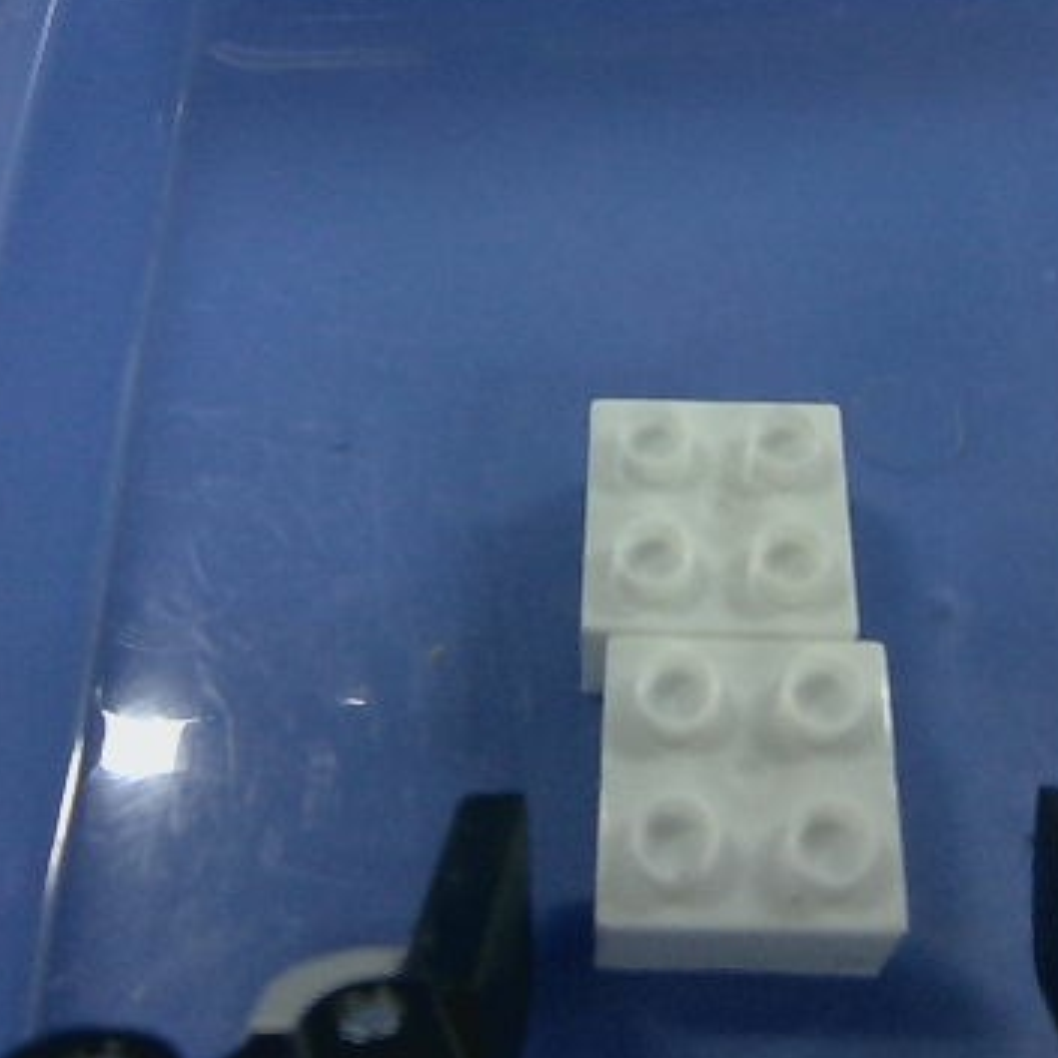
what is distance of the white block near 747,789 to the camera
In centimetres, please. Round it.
15 centimetres
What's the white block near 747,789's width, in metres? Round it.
0.03 metres
